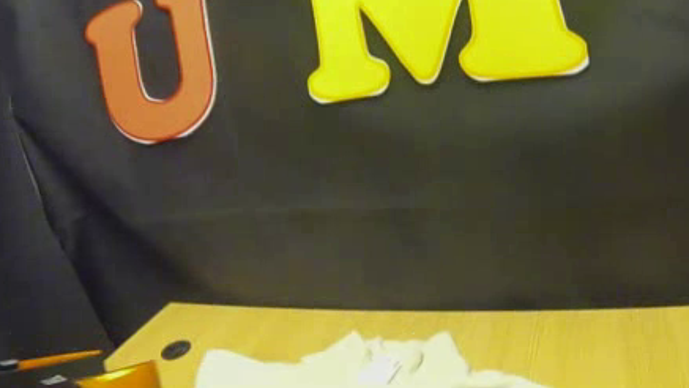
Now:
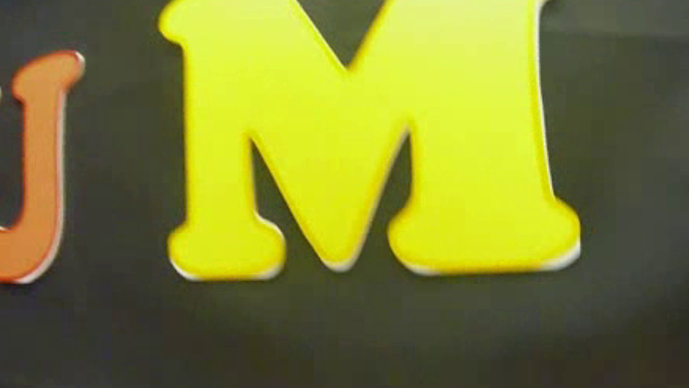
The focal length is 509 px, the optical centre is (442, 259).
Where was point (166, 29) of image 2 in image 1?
out of view
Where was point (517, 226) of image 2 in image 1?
[544, 48]
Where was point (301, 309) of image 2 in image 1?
[399, 114]
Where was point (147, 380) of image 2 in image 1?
[290, 189]
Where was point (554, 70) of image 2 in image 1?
out of view
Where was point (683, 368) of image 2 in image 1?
[677, 154]
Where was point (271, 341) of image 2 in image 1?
[384, 144]
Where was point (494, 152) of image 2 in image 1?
[525, 5]
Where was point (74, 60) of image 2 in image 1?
out of view
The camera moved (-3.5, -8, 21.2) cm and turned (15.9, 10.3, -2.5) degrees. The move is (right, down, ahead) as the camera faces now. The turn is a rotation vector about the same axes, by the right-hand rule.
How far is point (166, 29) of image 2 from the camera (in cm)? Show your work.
In image 1: out of view, so can't triangulate
Depth by eye ≈ 40.1 cm
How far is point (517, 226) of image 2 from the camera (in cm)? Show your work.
In image 1: (544, 48)
Lens distortion: too large to triangulate
Depth by eye ≈ 40.6 cm
